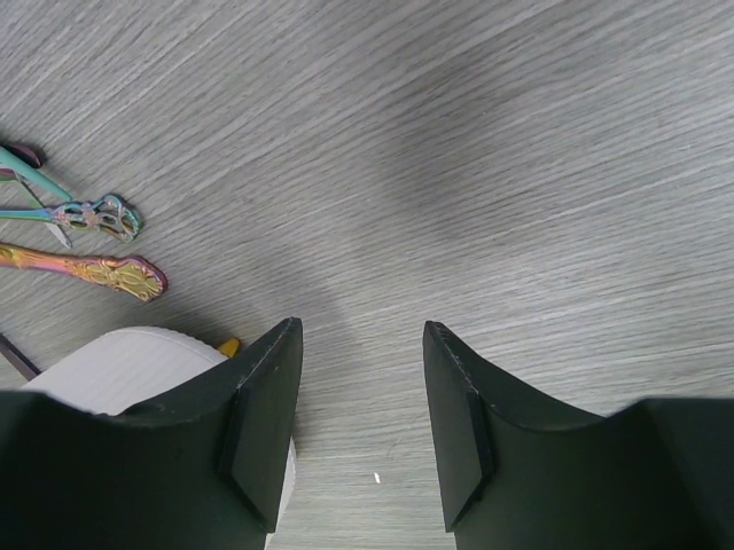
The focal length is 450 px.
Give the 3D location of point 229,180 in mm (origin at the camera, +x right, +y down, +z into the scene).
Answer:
(-61, -42, 198)

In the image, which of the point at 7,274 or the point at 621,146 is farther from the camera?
the point at 7,274

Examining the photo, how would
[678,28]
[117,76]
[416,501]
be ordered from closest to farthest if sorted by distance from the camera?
[678,28]
[117,76]
[416,501]

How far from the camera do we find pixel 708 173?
0.457ft

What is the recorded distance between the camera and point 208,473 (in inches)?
2.54

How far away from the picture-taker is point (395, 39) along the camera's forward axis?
15.0 cm

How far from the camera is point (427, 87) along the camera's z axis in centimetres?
15.4

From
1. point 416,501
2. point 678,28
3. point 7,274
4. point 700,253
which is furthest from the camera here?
point 7,274

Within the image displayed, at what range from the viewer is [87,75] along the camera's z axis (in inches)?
7.73

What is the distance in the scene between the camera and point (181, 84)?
0.601ft

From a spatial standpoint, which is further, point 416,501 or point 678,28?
point 416,501

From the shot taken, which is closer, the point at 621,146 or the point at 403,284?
the point at 621,146

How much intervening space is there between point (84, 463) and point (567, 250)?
0.160m

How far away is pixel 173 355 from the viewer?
0.707 feet

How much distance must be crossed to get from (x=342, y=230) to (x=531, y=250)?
3.02 inches

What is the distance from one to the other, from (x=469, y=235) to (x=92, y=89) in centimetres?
17.8

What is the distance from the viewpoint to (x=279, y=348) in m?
0.114

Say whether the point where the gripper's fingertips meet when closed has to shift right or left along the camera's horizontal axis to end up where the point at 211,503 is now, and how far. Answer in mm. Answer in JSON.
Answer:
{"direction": "left", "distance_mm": 21}

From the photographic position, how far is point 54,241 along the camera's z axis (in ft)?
0.840

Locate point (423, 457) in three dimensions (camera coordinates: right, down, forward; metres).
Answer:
(0.030, 0.099, 0.242)

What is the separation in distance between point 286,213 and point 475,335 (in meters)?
0.098

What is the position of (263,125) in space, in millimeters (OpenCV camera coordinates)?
(-43, -60, 180)

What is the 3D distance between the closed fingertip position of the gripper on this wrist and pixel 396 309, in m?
0.055

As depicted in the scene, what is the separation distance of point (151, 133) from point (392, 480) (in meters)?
0.222

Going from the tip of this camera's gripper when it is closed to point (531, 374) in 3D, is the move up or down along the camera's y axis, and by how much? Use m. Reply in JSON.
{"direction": "down", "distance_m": 0.025}

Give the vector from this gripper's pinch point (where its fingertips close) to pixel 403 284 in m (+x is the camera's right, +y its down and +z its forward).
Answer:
(0.018, -0.014, 0.045)
